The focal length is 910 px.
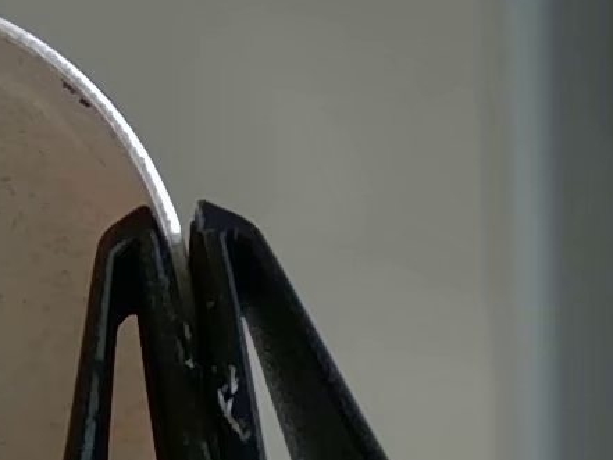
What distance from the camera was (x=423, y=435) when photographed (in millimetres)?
250

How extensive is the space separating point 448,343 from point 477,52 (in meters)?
0.073

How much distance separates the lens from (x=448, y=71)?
23.2 centimetres

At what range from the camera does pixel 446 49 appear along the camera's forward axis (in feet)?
0.757

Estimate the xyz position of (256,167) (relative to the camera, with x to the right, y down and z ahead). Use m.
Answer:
(-0.014, -0.016, 0.240)

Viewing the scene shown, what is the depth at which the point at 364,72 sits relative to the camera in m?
0.233

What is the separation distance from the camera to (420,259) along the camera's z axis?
24.1cm

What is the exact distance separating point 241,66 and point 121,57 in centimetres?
3.2

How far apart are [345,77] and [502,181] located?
0.046m

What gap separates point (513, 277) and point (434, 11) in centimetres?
6.9

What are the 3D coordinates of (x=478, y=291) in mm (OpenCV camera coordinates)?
(42, 16, 242)

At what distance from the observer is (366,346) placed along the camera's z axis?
0.810 ft

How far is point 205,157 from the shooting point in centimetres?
24.1

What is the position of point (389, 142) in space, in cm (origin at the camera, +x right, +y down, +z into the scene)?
(2.0, -2.2, 23.6)

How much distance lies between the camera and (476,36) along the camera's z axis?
9.03 inches

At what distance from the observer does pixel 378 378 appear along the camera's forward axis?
0.248 metres
